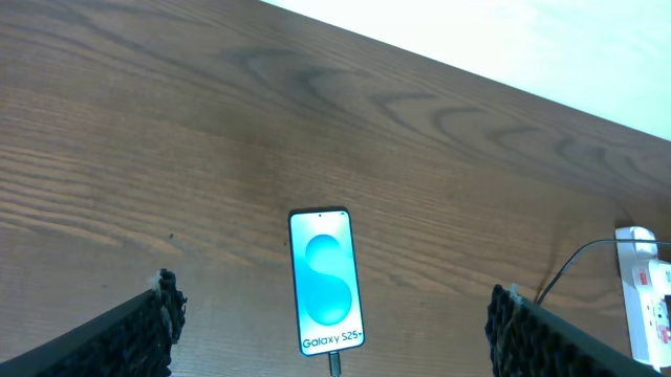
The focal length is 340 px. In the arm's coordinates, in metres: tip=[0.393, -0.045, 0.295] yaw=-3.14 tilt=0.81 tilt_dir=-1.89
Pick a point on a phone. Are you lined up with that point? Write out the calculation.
Phone: pixel (329, 314)
Going straight down, the gripper lands at: (248, 298)
Gap right in the picture ≈ 0.089 m
Gap up in the picture ≈ -0.017 m
Picture right, in the arm's axes = (cos(yaw), sin(yaw)) = (cos(-3.14), sin(-3.14)) = (-1.000, -0.002)
Picture up, in the arm's axes = (-sin(yaw), cos(yaw)) = (0.002, -1.000)
Move = gap right × picture right + gap up × picture up = 0.089 × (-1.000, -0.002) + (-0.017) × (0.002, -1.000) = (-0.089, 0.017) m
Target = tip + move = (0.393, -0.045) + (-0.089, 0.017) = (0.304, -0.028) m
Length of the move = √((-0.089)² + 0.017²) = 0.091 m
Lined up (within 0.02 m)? 0.091 ≥ 0.02, so no
